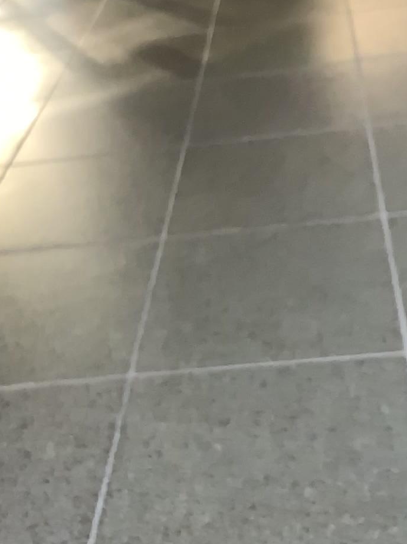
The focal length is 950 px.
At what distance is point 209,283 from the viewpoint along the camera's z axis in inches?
107

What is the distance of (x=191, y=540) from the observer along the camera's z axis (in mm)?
1935

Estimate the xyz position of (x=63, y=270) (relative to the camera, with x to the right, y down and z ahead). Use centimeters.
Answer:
(-42, -1, 291)

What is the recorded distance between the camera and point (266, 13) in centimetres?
469

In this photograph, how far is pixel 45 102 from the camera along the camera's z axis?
13.7 ft

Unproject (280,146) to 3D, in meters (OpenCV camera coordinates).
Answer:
(0.28, -0.45, 3.40)

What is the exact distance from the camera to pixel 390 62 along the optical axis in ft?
12.8

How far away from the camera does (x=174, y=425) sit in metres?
2.24

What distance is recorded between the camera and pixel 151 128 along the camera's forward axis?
12.3 feet

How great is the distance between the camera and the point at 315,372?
7.56 ft

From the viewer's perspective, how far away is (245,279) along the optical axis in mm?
2700
